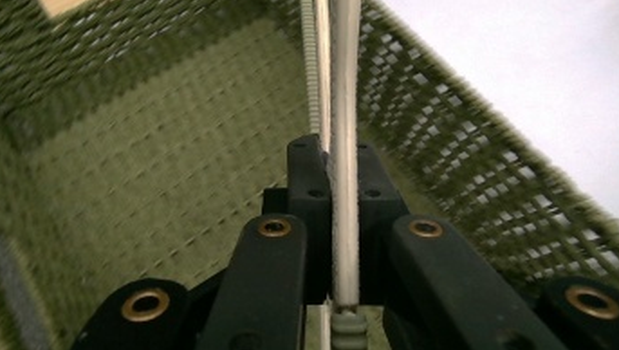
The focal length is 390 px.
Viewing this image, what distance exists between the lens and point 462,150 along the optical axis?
0.798 ft

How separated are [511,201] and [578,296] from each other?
0.603ft

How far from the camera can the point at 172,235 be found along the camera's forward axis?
11.61 inches

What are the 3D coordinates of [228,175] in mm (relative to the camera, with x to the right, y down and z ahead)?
(-65, 1, 313)

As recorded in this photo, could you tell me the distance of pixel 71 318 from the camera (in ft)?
0.77

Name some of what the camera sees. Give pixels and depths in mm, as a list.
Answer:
- bar (345, 89): 78 mm

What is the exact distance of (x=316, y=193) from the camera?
0.300 feet

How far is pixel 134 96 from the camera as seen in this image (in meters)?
0.34

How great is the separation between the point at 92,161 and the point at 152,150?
1.91 inches

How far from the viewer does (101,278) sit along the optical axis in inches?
11.13

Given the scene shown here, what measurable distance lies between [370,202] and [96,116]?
0.32 m

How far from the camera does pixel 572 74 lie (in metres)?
0.36

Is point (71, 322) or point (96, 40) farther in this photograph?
point (96, 40)

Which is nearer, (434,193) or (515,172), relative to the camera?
(515,172)

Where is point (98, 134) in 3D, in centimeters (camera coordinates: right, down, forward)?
(-17.7, -3.4, 32.3)

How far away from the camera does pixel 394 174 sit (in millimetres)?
316

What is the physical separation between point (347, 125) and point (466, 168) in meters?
0.19

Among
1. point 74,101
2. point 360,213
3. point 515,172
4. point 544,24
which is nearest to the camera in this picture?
point 360,213
